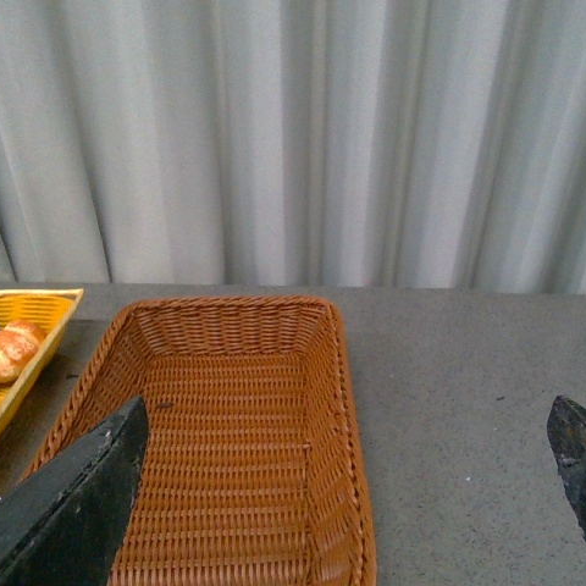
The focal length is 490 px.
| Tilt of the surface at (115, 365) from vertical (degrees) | 22° |
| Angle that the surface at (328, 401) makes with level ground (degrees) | 65° |
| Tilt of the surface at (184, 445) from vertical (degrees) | 89° |
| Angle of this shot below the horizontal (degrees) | 29° |
